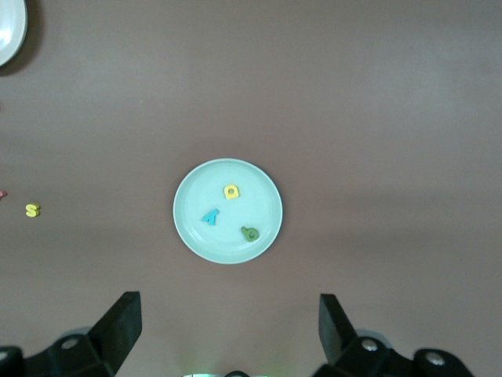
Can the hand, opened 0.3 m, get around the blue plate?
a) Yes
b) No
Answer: a)
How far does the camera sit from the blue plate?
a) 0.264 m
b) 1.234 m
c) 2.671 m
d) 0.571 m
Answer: d)
